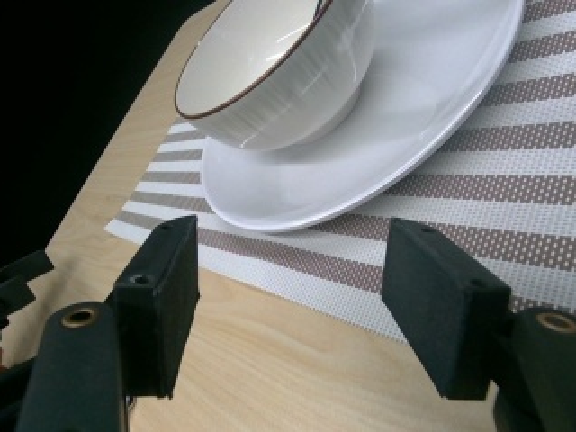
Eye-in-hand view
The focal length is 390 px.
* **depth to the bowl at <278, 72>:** 6.2 inches
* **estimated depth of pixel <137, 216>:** 13.5 inches
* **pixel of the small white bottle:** Not in frame
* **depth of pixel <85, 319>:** 2.5 inches
